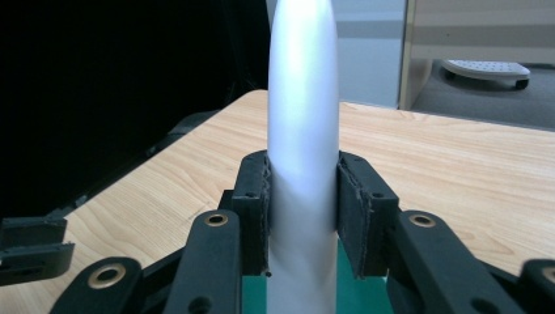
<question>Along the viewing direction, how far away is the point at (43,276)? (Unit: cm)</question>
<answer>The point at (43,276) has a depth from the camera of 20.0 cm.</answer>
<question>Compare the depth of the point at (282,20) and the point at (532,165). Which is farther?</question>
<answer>Between the point at (282,20) and the point at (532,165), the more distant from the lens is the point at (532,165).</answer>
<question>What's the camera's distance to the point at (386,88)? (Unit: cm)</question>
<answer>The point at (386,88) is at a depth of 133.7 cm.</answer>
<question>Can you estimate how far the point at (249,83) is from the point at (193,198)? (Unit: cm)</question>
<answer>The actual distance between the point at (193,198) and the point at (249,83) is close to 120.5 cm.</answer>
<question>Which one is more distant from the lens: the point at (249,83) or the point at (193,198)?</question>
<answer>Of the point at (249,83) and the point at (193,198), the camera is farther from the point at (249,83).</answer>
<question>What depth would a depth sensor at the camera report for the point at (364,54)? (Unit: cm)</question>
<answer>The estimated depth of the point at (364,54) from the camera is 128.8 cm.</answer>
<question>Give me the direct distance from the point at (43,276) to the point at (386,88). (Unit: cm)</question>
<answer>The straight-line distance between the point at (43,276) and the point at (386,88) is 138.7 cm.</answer>
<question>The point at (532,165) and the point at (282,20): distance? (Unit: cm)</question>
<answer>The segment joining the point at (532,165) and the point at (282,20) has a length of 32.3 cm.</answer>
